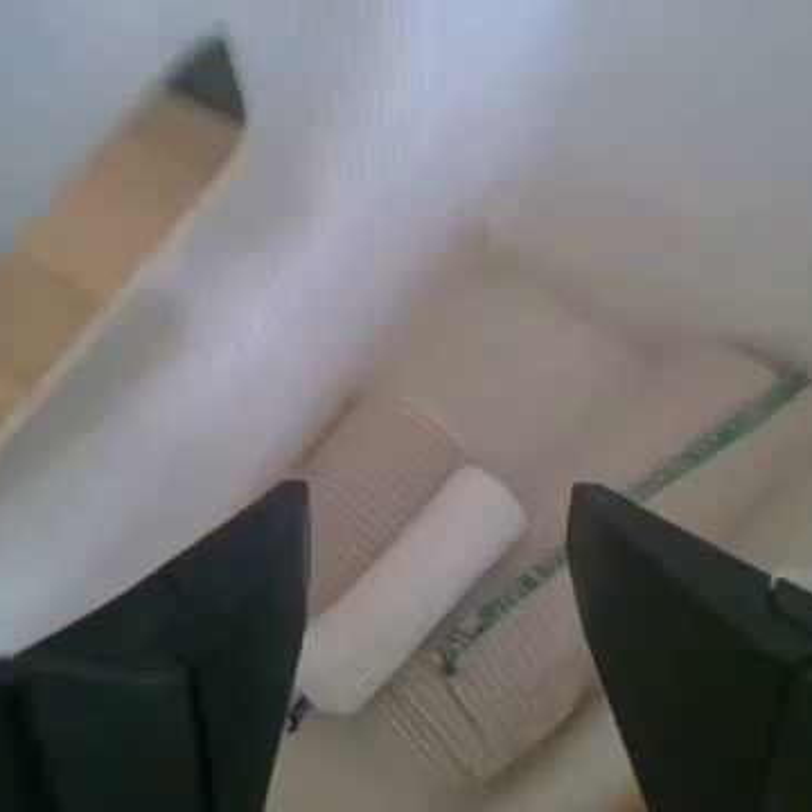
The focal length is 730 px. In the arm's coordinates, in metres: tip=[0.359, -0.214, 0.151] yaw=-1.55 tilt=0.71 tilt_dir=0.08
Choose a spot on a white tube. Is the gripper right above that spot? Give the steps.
White tube: pixel (409, 580)
Spot straight below the gripper: (428, 600)
Offset right in the image ≈ -0.006 m
Offset up in the image ≈ 0.005 m
Image right, in the arm's axes = (cos(yaw), sin(yaw)) = (cos(-1.55), sin(-1.55)) = (0.021, -1.000)
Image up, in the arm's axes = (-sin(yaw), cos(yaw)) = (1.000, 0.021)
Move = offset right × image right + offset up × image up = -0.006 × (0.021, -1.000) + 0.005 × (1.000, 0.021) = (0.005, 0.006) m
Goal = tip + move = (0.359, -0.214) + (0.005, 0.006) = (0.364, -0.208) m
Length of the move = √(0.005² + 0.006²) = 0.008 m
Lined up (within 0.02 m)? 0.008 < 0.02, so yes
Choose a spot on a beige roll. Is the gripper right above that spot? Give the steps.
Beige roll: pixel (398, 452)
Spot straight below the gripper: (428, 600)
Offset right in the image ≈ -0.009 m
Offset up in the image ≈ 0.047 m
Image right, in the arm's axes = (cos(yaw), sin(yaw)) = (cos(-1.55), sin(-1.55)) = (0.021, -1.000)
Image up, in the arm's axes = (-sin(yaw), cos(yaw)) = (1.000, 0.021)
Move = offset right × image right + offset up × image up = -0.009 × (0.021, -1.000) + 0.047 × (1.000, 0.021) = (0.047, 0.010) m
Goal = tip + move = (0.359, -0.214) + (0.047, 0.010) = (0.406, -0.204) m
Length of the move = √(0.047² + 0.010²) = 0.048 m
Lined up (within 0.02 m)? 0.048 ≥ 0.02, so no
